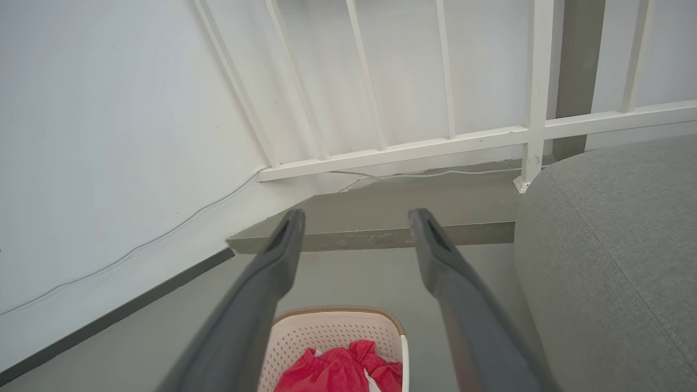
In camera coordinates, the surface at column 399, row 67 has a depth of 875 mm.
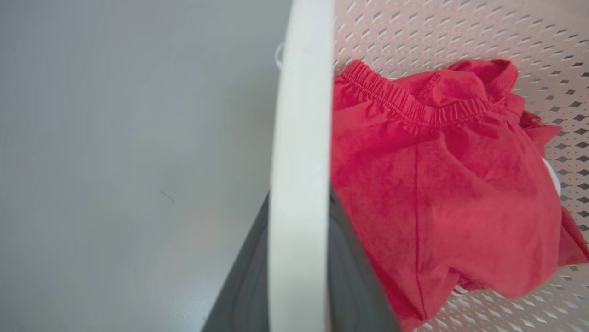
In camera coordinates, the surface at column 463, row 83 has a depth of 142 mm.
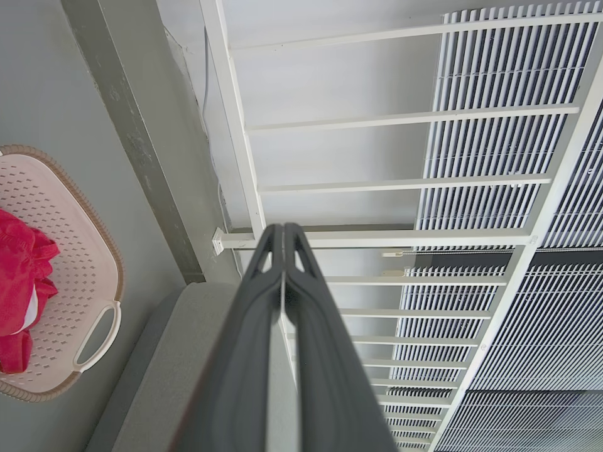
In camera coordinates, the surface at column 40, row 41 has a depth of 446 mm.
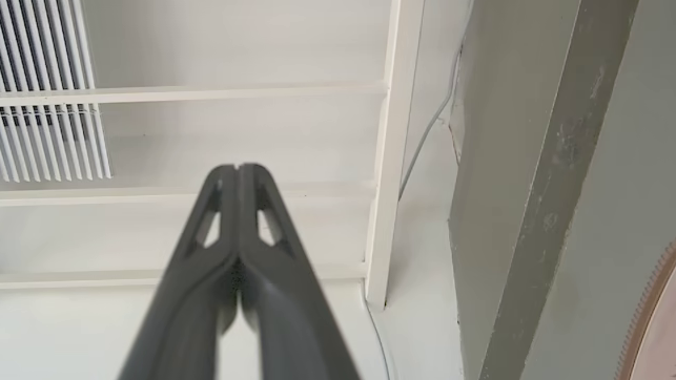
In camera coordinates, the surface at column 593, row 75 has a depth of 725 mm.
